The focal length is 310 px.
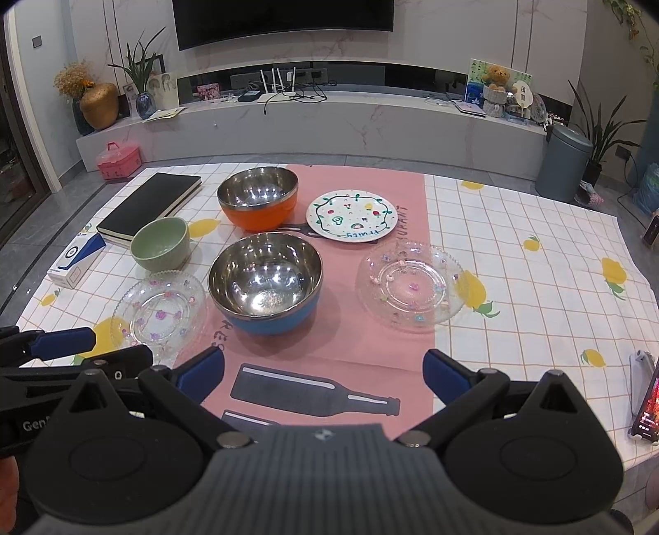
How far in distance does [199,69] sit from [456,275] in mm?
1894

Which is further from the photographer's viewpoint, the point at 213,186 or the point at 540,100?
the point at 540,100

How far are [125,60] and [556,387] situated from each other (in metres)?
2.386

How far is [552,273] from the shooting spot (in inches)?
15.65

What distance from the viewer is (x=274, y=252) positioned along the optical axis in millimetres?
367

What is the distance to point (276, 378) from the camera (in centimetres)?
31.2

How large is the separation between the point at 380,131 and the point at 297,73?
572 mm

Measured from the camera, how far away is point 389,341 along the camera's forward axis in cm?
33.9

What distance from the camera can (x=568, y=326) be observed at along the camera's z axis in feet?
1.086

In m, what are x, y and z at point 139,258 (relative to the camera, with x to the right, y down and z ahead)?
(-0.257, -0.028, 0.374)

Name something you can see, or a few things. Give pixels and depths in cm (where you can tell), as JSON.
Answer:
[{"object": "orange bowl", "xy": [259, 197]}, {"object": "phone", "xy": [645, 405]}, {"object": "pink runner", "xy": [363, 337], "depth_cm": 34.5}, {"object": "table", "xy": [535, 255], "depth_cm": 42.5}, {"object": "blue bowl", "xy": [265, 283], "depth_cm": 36.1}, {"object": "clear glass plate", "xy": [412, 285]}]

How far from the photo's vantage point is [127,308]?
373 millimetres

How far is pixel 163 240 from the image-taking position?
0.440 meters

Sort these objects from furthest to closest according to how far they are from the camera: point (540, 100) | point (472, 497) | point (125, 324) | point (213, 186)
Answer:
point (540, 100) → point (213, 186) → point (125, 324) → point (472, 497)

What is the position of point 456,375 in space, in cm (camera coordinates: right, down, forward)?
(4.8, 3.5, 10.2)

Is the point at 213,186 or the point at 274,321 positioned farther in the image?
the point at 213,186

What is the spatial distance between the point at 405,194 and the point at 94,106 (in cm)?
214.2

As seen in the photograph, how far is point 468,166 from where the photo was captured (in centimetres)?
143.6
